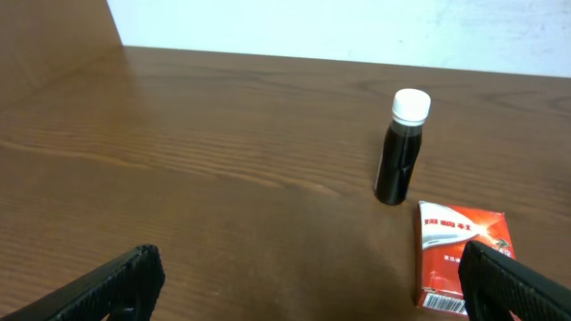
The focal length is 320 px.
Which direction on screen, down or up, brings the red box at column 450, row 224 to the bottle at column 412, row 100?
[A] down [B] up
Answer: B
Looking at the picture, are the fingertips to the right or to the left of the red box at column 450, row 224?
[A] left [B] right
Answer: A
The camera is staying still. Which way should the bottle move so it's centred from side to side in the photo?
[A] right [B] left
Answer: B
